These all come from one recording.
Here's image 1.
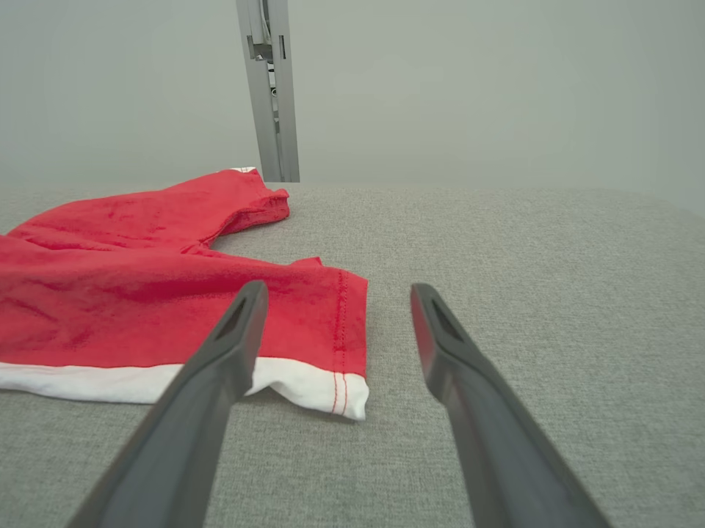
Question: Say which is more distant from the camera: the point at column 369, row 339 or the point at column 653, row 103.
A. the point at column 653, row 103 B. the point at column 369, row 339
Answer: A. the point at column 653, row 103

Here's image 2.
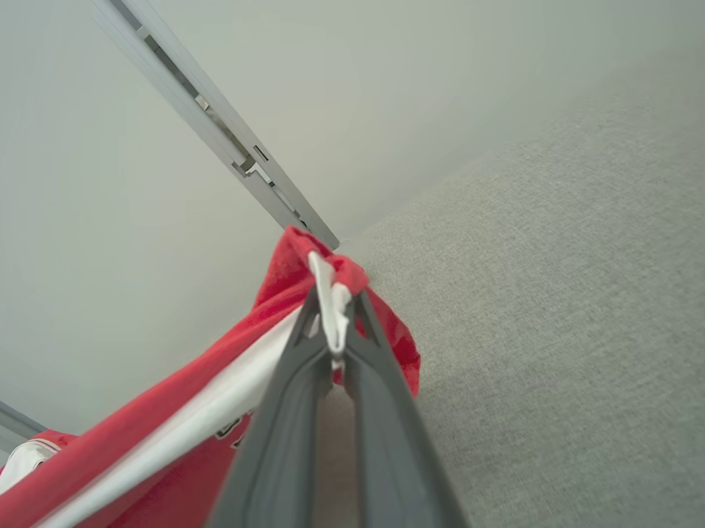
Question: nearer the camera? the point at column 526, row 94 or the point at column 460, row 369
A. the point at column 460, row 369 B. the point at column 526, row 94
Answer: A. the point at column 460, row 369

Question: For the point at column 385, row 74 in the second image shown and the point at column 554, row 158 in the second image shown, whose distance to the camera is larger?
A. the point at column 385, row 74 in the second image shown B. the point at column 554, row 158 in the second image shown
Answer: A. the point at column 385, row 74 in the second image shown

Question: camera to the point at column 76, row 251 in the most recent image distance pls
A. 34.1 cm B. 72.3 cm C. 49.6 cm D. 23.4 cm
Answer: B. 72.3 cm

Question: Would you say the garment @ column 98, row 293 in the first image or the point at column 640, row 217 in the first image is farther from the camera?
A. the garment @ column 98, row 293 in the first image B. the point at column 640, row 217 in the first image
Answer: B. the point at column 640, row 217 in the first image

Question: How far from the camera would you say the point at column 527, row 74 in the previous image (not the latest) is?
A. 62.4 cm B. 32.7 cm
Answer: A. 62.4 cm

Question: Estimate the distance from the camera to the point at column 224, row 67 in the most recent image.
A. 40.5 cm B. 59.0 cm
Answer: B. 59.0 cm

